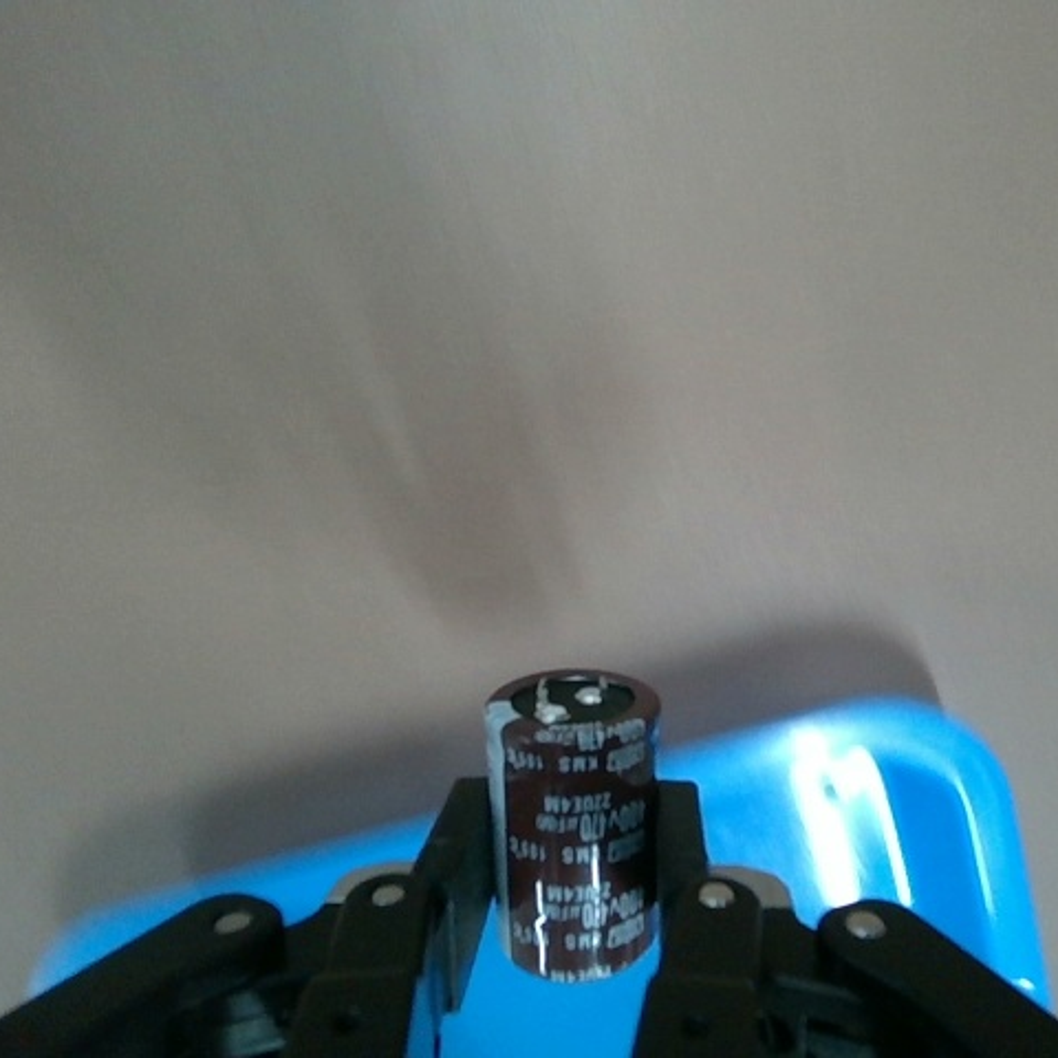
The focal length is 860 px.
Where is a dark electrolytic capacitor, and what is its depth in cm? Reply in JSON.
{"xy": [571, 737], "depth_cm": 13.4}
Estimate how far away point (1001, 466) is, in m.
0.23
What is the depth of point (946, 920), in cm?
24.4
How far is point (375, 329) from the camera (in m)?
0.21
